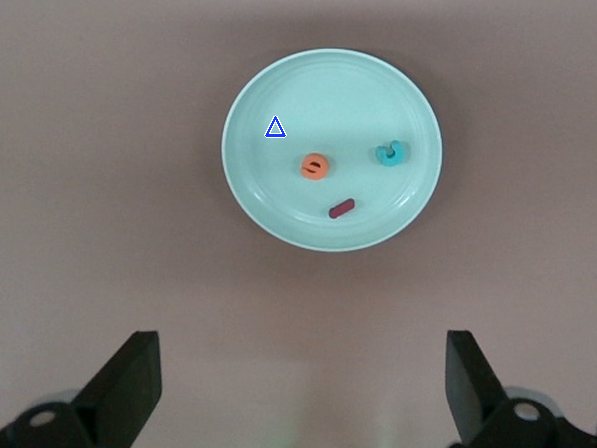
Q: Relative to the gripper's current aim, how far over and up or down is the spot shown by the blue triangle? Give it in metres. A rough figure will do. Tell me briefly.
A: Move the gripper 0.05 metres left and 0.07 metres up.
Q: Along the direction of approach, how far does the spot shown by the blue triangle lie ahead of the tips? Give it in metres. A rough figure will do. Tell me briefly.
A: The spot shown by the blue triangle: 0.29 metres.
